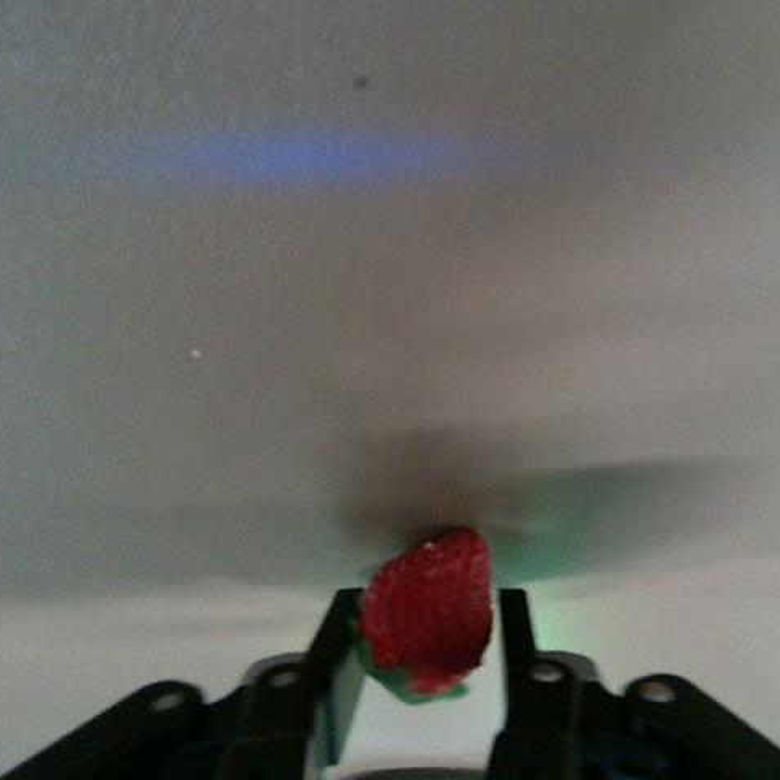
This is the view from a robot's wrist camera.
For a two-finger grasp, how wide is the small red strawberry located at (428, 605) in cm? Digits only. 2.9
